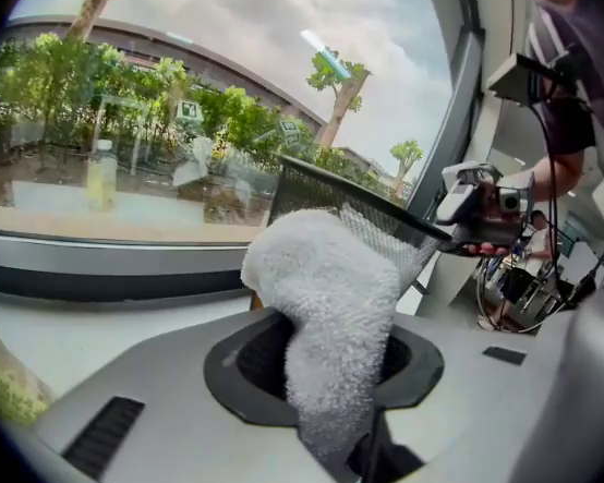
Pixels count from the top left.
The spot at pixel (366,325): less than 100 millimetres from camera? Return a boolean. true
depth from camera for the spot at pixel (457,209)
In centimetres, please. It's 15.1 centimetres away.
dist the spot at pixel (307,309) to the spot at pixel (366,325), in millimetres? It comes to 27 millimetres.
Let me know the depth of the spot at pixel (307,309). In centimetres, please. Somewhere near 7.3 centimetres.
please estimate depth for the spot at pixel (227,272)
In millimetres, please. I'd estimate 312 millimetres.
